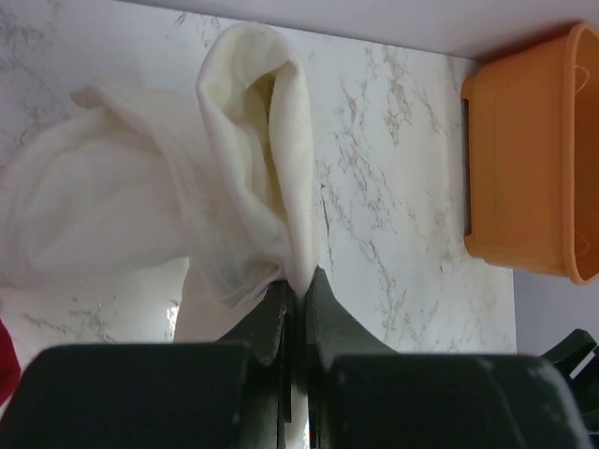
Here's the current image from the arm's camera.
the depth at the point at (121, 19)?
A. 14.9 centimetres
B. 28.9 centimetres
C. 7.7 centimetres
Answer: B. 28.9 centimetres
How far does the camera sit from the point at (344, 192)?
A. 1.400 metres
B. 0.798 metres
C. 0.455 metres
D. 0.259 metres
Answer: C. 0.455 metres
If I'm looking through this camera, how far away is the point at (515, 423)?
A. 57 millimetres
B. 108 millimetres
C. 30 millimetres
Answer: C. 30 millimetres
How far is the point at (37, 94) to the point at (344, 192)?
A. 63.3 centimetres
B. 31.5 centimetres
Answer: B. 31.5 centimetres
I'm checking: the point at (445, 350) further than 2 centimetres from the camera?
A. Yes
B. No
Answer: A. Yes
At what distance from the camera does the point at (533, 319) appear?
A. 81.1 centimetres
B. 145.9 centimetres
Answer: A. 81.1 centimetres
